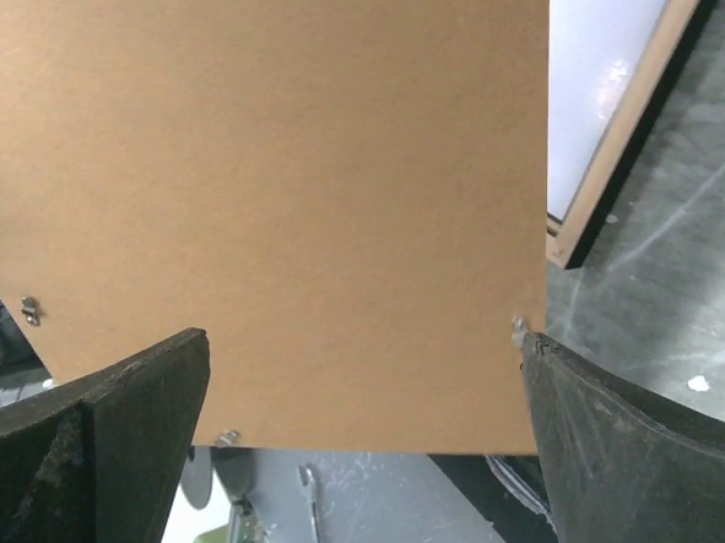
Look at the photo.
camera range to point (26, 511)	7 centimetres
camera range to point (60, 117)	24 centimetres
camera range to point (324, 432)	32 centimetres
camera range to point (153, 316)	30 centimetres
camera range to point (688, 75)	28 centimetres
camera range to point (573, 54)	33 centimetres
